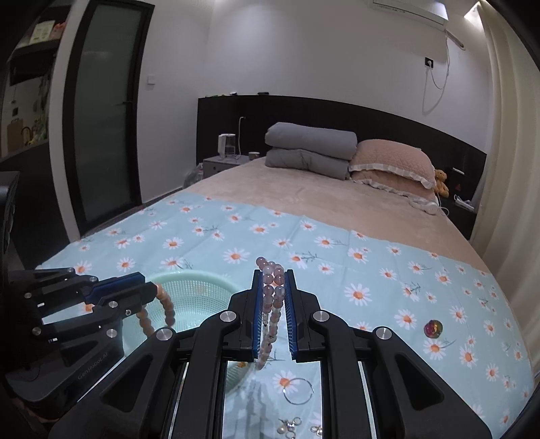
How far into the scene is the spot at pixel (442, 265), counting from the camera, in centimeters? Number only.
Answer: 49.7
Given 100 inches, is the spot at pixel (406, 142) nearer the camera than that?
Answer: Yes
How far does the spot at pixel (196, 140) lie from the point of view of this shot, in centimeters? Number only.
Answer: 211.7
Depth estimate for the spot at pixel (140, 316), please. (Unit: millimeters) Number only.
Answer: 138
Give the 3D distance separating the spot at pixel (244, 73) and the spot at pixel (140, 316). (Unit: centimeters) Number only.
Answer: 220.1
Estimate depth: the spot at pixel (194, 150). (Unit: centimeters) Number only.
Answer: 214.0
